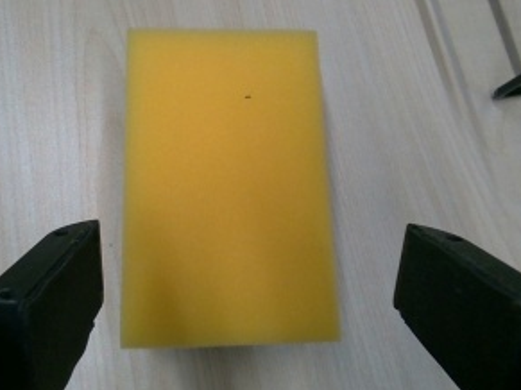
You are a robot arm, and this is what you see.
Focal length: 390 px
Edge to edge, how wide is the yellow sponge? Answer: 6.8 centimeters
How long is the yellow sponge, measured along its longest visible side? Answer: 10.7 centimeters
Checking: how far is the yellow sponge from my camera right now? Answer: 12.6 centimeters
